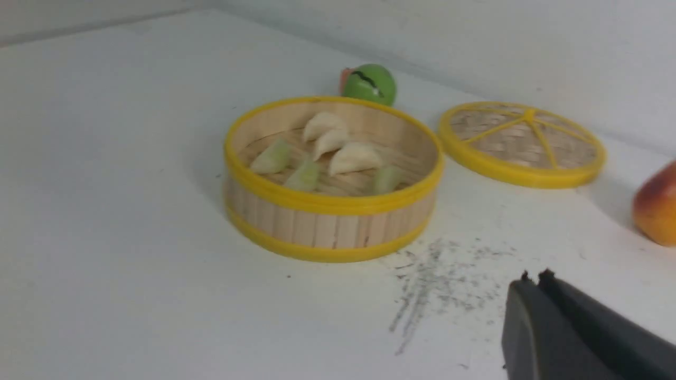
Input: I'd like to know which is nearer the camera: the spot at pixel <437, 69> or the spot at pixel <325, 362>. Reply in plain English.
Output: The spot at pixel <325, 362> sits closer.
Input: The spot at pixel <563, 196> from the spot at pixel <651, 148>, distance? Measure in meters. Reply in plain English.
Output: Just about 0.239 m.
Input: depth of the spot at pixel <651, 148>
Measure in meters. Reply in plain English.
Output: The spot at pixel <651, 148> sits about 0.709 m away.
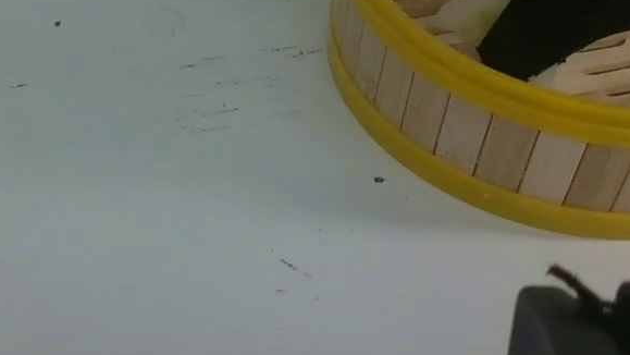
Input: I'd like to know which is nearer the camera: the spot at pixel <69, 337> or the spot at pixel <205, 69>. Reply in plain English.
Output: The spot at pixel <69, 337> sits closer.
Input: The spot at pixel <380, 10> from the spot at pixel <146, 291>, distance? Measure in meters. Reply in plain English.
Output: Just about 0.146 m.
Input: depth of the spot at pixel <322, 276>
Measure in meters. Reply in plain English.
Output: The spot at pixel <322, 276> sits about 0.378 m away.
